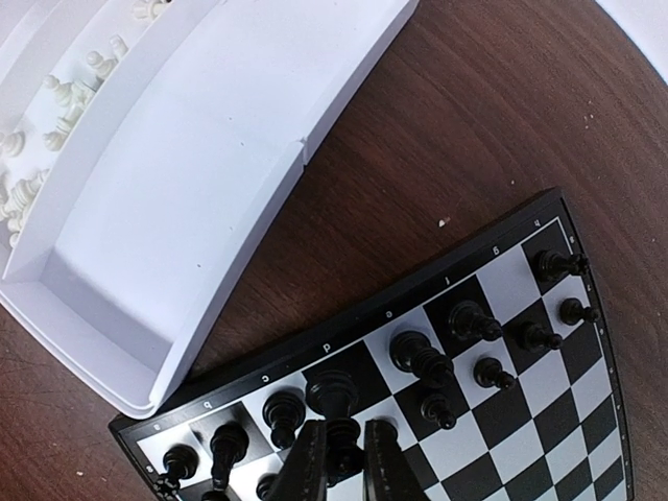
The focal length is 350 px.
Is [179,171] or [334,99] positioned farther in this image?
[179,171]

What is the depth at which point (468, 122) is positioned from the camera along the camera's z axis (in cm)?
18.6

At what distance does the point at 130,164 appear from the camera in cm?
16.0

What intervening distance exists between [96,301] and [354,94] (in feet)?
0.58

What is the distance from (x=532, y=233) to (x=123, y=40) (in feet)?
0.86

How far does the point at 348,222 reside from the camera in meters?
0.17

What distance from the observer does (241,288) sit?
0.17 meters

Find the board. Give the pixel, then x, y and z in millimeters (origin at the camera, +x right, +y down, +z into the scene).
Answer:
(522,439), at (104, 109, 163)

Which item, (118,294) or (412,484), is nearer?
(412,484)

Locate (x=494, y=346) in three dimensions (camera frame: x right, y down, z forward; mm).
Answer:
(78, 49, 163)

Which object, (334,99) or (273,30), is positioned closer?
(334,99)

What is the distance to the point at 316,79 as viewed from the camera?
17.3 centimetres

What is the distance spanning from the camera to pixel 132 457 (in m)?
0.14

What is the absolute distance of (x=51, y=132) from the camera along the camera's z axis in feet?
0.49

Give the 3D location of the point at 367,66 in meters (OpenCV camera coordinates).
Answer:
(0.014, -0.091, 0.161)

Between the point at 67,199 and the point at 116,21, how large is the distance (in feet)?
0.39

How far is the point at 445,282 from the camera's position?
16.2 cm

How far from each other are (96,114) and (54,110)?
5.2 centimetres
